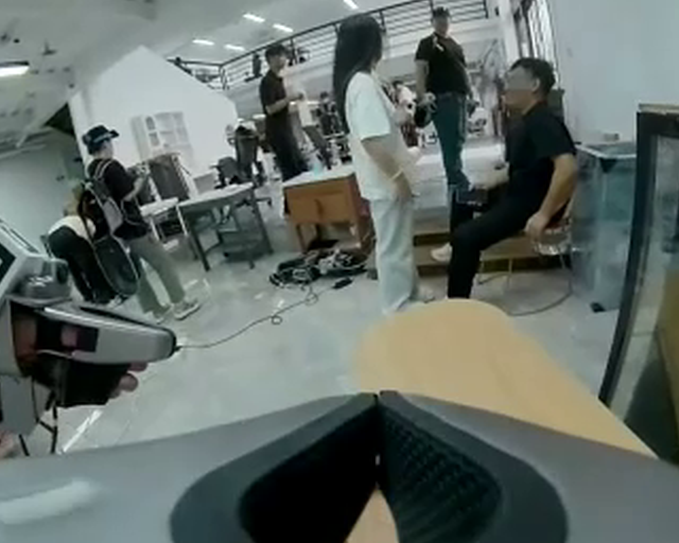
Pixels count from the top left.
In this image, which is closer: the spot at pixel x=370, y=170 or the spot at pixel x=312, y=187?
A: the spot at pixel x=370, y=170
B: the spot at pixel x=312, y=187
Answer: A
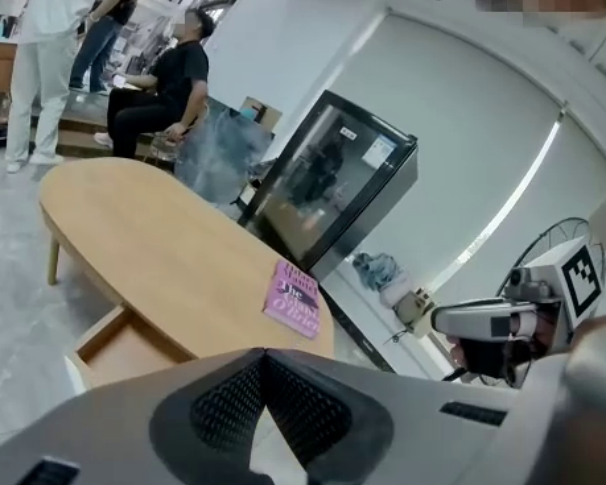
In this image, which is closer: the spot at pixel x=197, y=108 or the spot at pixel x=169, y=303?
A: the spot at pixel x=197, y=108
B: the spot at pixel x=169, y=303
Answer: B
